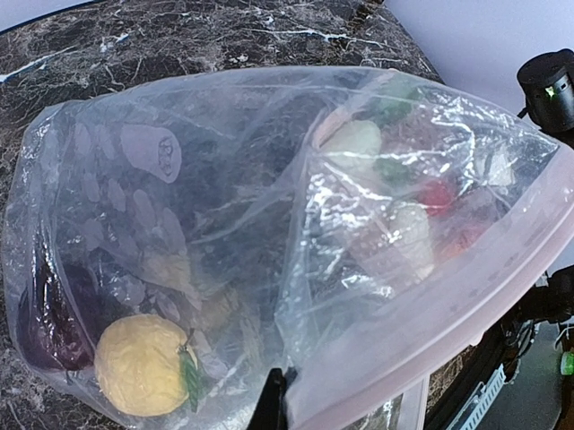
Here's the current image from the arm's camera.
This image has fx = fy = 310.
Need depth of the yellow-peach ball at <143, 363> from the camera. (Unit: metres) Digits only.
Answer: 0.186
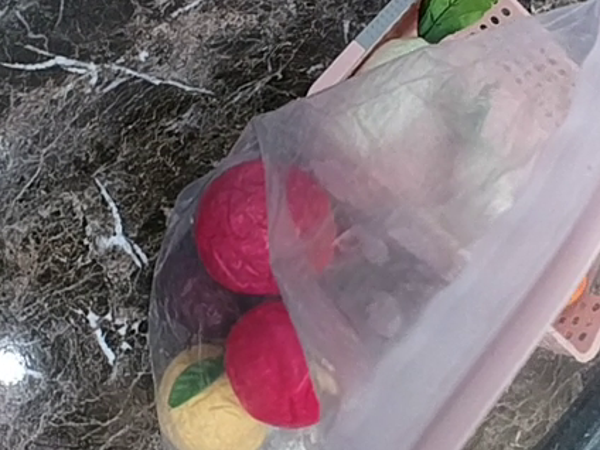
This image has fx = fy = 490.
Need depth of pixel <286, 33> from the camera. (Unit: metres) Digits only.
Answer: 0.375
